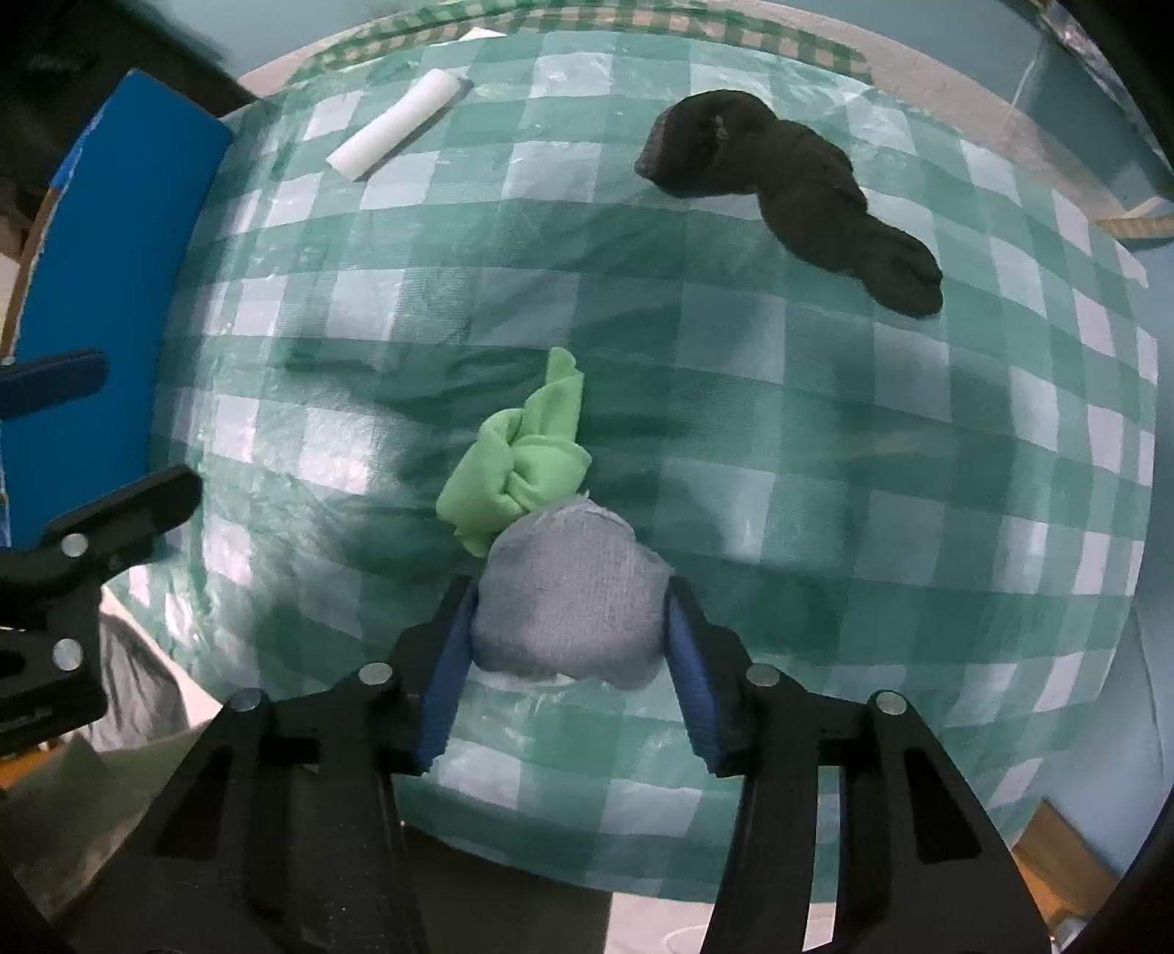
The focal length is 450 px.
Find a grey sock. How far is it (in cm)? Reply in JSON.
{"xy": [572, 597], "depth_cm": 9.7}
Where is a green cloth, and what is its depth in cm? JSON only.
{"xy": [523, 461], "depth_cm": 12.4}
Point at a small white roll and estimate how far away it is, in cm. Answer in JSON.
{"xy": [397, 120], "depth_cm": 14.7}
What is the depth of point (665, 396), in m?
0.138
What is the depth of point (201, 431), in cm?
18.0
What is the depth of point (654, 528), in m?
0.139
